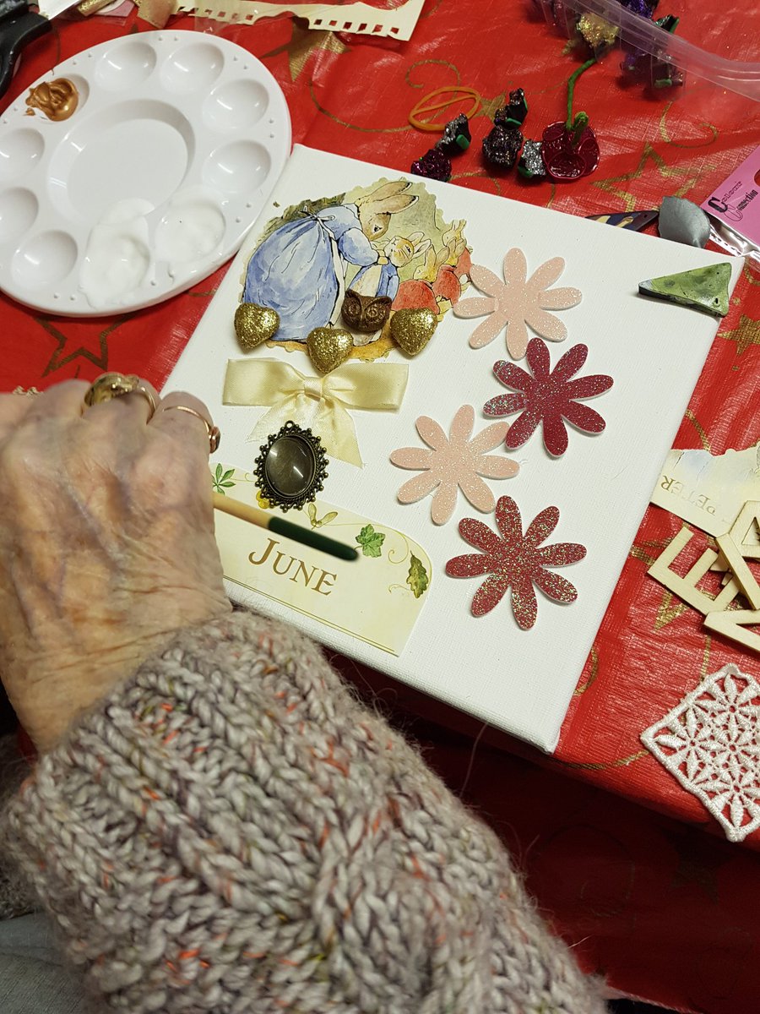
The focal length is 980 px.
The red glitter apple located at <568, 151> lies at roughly 45.1 cm from the camera.
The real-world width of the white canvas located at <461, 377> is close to 20.7 cm.
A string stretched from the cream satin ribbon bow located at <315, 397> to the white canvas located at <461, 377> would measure 6.0 cm.
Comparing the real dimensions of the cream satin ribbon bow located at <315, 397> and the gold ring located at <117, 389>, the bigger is the cream satin ribbon bow.
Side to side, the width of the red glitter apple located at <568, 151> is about 2.6 cm.
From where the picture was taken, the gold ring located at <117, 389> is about 35.1 cm away.
